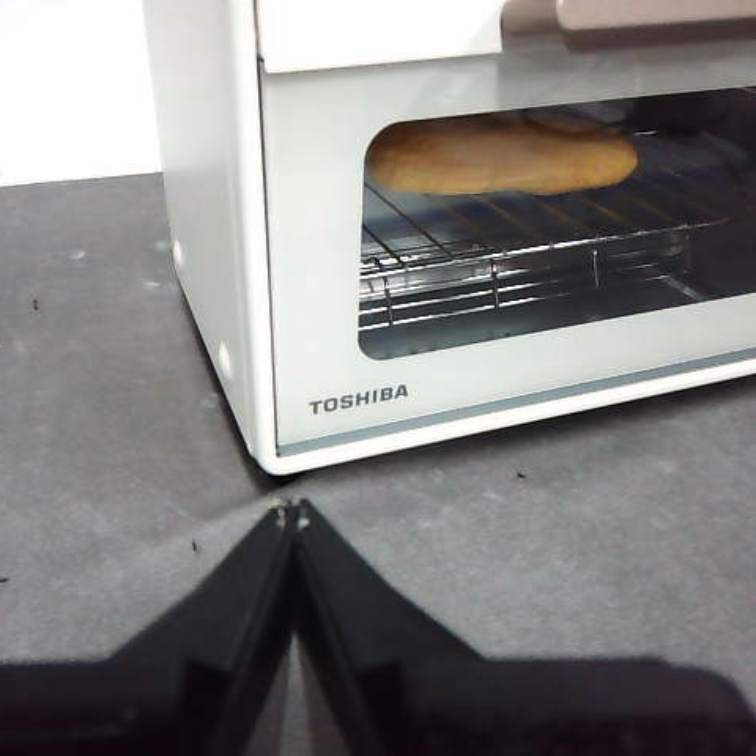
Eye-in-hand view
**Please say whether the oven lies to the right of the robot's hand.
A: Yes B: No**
A

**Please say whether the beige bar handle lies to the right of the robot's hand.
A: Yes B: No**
A

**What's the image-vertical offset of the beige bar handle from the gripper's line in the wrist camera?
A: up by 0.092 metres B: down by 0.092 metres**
A

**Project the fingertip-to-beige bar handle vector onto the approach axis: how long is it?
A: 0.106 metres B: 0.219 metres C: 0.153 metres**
A

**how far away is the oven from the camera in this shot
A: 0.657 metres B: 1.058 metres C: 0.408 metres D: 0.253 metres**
C

